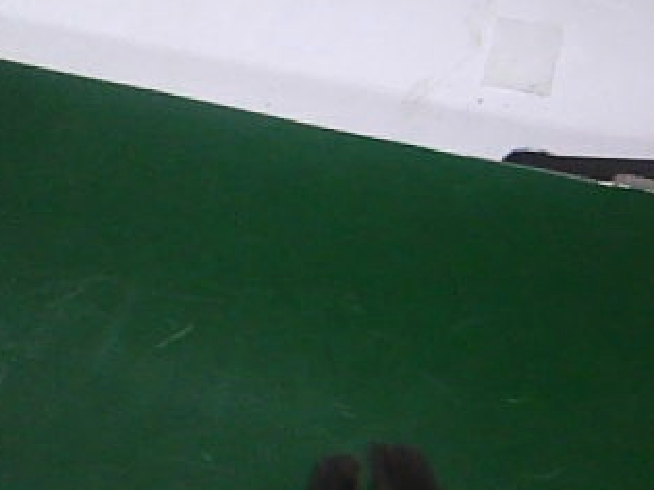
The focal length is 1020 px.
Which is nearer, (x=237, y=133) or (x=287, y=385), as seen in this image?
(x=287, y=385)

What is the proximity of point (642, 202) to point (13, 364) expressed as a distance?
201mm

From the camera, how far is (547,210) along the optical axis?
0.325 m

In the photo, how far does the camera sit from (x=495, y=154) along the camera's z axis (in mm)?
421

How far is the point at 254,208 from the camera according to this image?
333 mm

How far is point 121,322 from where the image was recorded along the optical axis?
316 mm

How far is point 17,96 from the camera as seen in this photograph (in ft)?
1.190

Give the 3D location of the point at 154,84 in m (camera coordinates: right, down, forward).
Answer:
(-0.075, -0.071, 0.452)

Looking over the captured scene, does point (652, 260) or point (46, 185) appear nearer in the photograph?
point (652, 260)

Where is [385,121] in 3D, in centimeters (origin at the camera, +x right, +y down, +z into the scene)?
(2.5, -5.2, 43.3)

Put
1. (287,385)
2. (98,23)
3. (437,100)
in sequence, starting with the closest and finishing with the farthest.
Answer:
1. (287,385)
2. (437,100)
3. (98,23)

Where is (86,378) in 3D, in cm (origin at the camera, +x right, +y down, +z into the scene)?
(-7.2, 4.0, 30.7)

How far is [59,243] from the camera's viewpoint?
1.089ft

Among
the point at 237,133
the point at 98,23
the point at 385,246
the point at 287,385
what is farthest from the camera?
the point at 98,23

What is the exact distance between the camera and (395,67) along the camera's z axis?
1.469 ft

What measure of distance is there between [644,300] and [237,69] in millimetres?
220

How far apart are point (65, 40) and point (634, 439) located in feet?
1.021

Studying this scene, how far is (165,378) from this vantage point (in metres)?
0.306

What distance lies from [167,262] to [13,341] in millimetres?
52

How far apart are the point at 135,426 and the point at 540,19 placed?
267mm

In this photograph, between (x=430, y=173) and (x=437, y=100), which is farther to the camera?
(x=437, y=100)

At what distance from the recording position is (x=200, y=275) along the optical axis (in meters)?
0.323

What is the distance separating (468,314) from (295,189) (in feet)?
0.233
